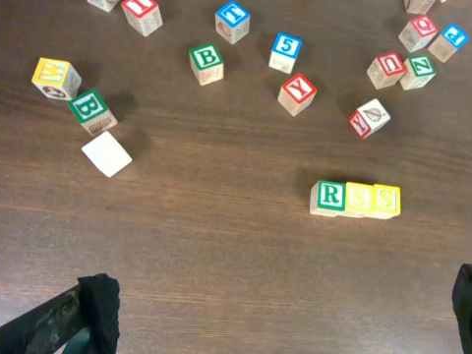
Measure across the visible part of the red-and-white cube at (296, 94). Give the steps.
Physical size ≈ 4.0 cm
Edge pixels: (284, 107), (309, 82)
Size in the image = √((309 − 284)² + (107 − 82)²) = 35 px
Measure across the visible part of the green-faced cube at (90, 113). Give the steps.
Physical size ≈ 3.0 cm
Edge pixels: (80, 121), (105, 104)
Size in the image = √((105 − 80)² + (121 − 104)²) = 30 px
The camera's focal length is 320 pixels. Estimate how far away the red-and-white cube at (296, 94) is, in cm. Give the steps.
Depth = focal length × physical size ÷ size in the image = 320 × 4.0 ÷ 35 = 36.6 cm
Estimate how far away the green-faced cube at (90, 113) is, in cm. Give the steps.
Depth = focal length × physical size ÷ size in the image = 320 × 3.0 ÷ 30 = 32.0 cm
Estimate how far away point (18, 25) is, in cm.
37.0
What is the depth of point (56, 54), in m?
0.37
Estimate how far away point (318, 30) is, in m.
0.43
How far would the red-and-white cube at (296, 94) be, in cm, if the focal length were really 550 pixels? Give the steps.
Depth = focal length × physical size ÷ size in the image = 550 × 4.0 ÷ 35 = 62.9 cm
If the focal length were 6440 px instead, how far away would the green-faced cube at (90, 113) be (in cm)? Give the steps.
Depth = focal length × physical size ÷ size in the image = 6440 × 3.0 ÷ 30 = 644.0 cm
